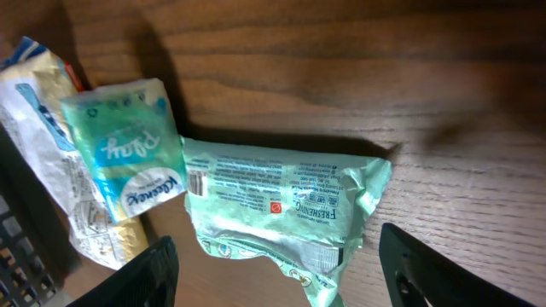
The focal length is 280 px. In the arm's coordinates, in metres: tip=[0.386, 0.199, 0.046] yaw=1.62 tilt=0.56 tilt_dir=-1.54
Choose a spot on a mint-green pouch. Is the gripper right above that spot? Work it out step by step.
Mint-green pouch: at (281, 204)
Where the gripper would land: (307, 210)
Gap right in the picture ~ -0.013 m
Gap up in the picture ~ -0.002 m
Picture right, in the arm's axes = (cos(yaw), sin(yaw)) = (cos(1.62), sin(1.62)) = (-0.049, 0.999)
Picture up, in the arm's axes = (-sin(yaw), cos(yaw)) = (-0.999, -0.049)
Move = gap right * picture right + gap up * picture up = -0.013 * (-0.049, 0.999) + (-0.002) * (-0.999, -0.049) = (0.003, -0.013) m
Target = tip + move = (0.386, 0.199) + (0.003, -0.013) = (0.389, 0.186) m
Length of the move = sqrt(0.003**2 + (-0.013)**2) = 0.013 m
Lined up (within 0.02 m)? 0.013 < 0.02, so yes
